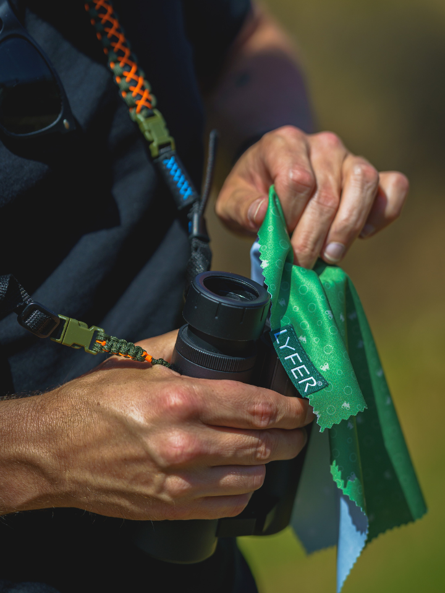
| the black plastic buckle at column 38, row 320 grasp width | 1.5 centimeters |
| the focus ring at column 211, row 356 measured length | 3.8 centimeters |
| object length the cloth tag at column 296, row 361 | 3.8 centimeters |
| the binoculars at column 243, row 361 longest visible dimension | 14.6 centimeters |
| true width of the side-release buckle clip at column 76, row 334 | 1.4 centimeters |
